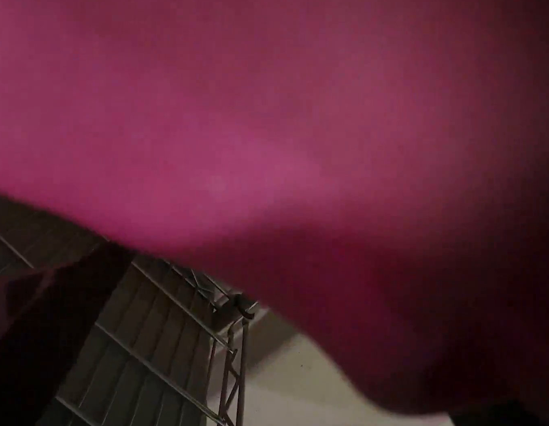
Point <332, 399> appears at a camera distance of 631 mm.
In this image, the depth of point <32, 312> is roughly 76 mm.
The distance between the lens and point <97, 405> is 268 mm.
